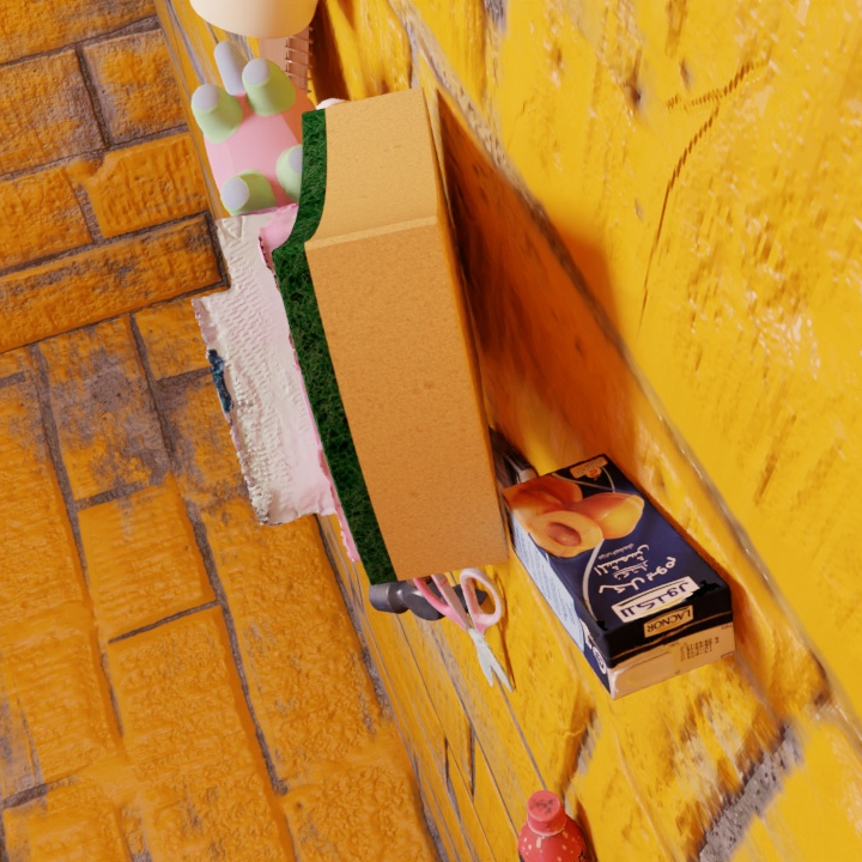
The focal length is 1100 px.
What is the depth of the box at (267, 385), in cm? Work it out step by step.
Edges: (285, 206), (351, 559)
Real span ~ 23.5 cm
Span in pixels = sqrt((351 - 285)**2 + (559 - 206)**2) = 359 px
Depth = focal length * real span / span in pixels = 1100 * 23.5 / 359 = 72.0 cm
